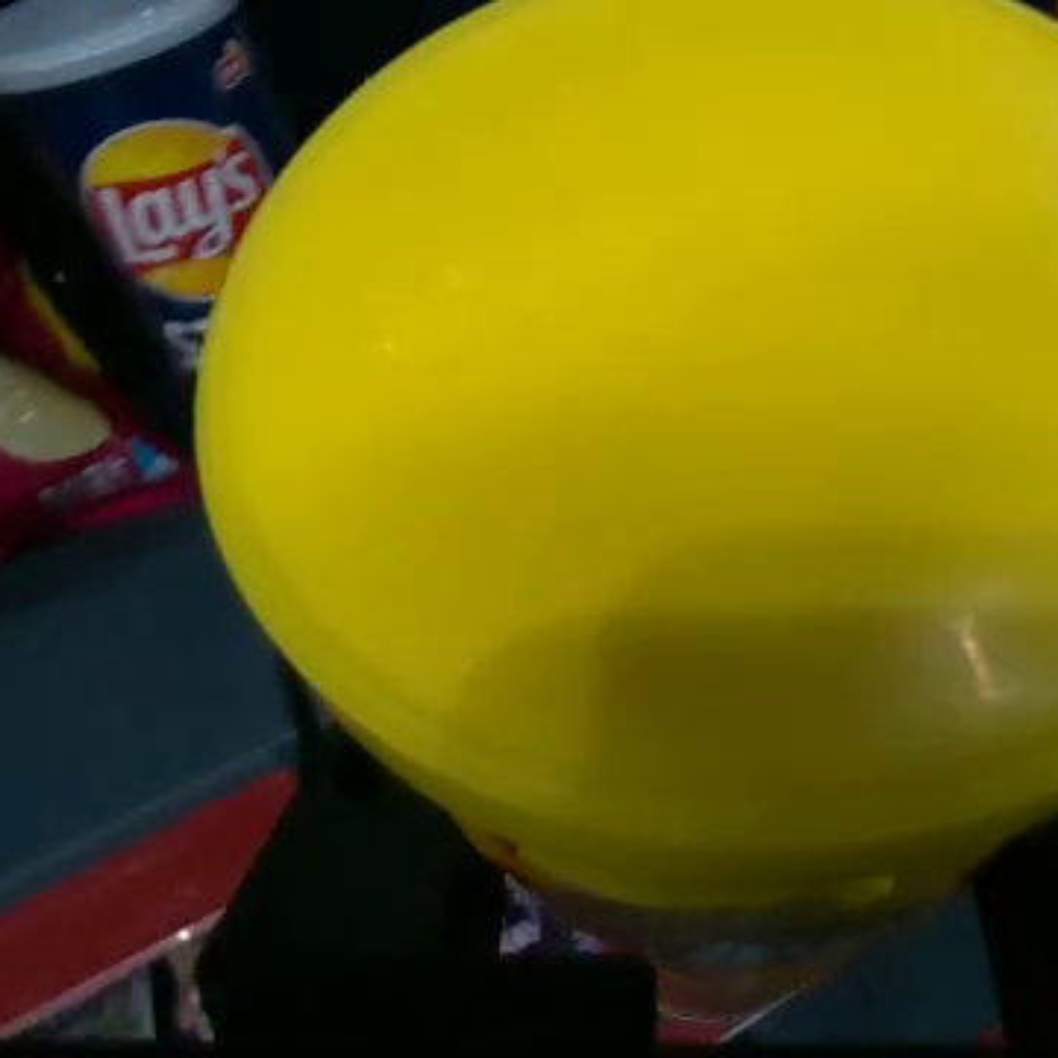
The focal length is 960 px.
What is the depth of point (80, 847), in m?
0.313
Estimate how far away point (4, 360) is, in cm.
40.3
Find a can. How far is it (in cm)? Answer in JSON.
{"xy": [124, 77], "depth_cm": 23.0}
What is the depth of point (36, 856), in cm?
31.3
